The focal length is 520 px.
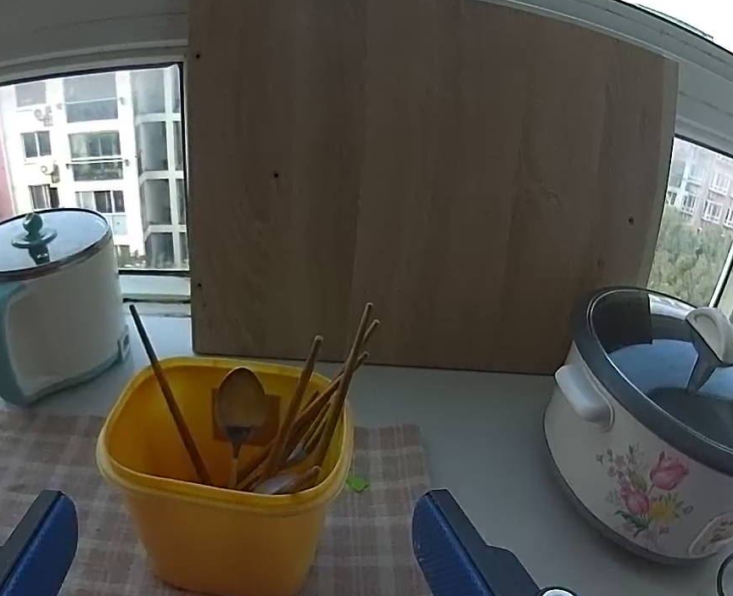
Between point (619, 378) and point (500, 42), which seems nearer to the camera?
point (619, 378)

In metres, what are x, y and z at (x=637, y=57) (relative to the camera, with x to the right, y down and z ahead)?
(0.326, -0.277, 0.499)

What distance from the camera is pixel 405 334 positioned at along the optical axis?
0.588m

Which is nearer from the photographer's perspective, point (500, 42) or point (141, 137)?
point (500, 42)

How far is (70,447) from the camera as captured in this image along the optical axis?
41.3cm

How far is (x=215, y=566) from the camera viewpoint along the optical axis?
0.289 metres

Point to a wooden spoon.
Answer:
[241,404]

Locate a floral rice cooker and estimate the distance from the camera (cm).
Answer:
(672, 430), 33.0 cm

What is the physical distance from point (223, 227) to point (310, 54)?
199 millimetres

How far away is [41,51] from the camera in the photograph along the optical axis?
1.456 feet

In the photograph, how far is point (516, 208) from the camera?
54.8 cm

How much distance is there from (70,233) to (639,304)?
1.973 ft

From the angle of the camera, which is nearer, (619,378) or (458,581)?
(458,581)

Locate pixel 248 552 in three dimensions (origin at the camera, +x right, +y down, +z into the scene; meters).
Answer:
(-0.066, 0.150, 0.278)

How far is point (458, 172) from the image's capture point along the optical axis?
528mm

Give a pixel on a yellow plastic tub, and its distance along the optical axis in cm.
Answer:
(226, 514), 25.2 cm

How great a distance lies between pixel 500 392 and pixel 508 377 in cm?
3.4

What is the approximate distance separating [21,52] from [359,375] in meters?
0.530

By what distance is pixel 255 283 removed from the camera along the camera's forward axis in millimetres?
547

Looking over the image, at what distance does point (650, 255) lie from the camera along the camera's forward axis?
584 millimetres
